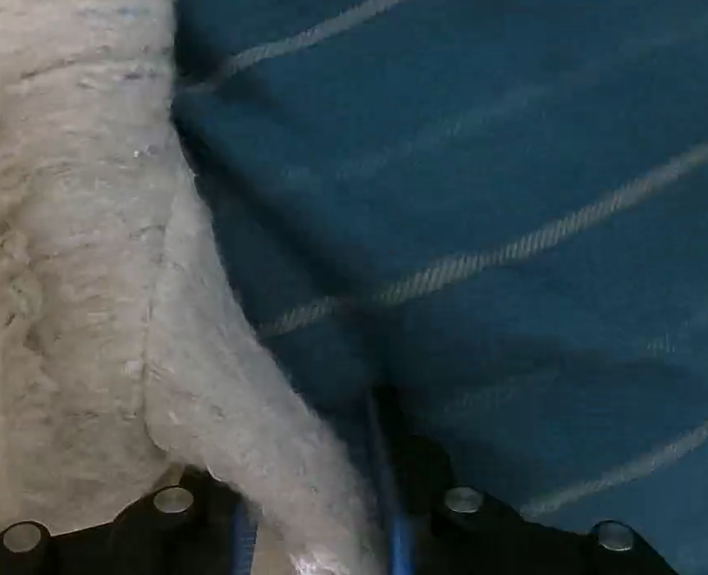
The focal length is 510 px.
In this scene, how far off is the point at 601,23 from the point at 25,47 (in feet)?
0.468

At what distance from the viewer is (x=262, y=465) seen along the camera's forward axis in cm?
9.1

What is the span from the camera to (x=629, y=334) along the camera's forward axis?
11.0cm

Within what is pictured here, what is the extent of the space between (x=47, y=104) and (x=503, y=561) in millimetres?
124

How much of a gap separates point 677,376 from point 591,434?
27mm

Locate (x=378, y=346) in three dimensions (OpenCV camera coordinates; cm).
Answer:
(0.6, 1.4, 12.0)

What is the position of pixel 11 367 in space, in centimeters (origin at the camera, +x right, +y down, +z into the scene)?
(-7.4, 1.8, 9.0)

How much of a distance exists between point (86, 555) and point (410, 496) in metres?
0.056

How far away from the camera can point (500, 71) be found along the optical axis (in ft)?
0.372

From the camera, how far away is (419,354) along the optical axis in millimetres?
118

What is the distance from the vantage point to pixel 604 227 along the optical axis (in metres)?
0.110

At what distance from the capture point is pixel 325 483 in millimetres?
97

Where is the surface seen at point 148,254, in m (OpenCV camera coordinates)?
(-0.041, -0.007, 0.096)

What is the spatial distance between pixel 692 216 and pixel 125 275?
5.23 inches

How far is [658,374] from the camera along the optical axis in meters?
0.109

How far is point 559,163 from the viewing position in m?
0.112

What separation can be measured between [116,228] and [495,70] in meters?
0.095

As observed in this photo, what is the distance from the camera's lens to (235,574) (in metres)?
0.070
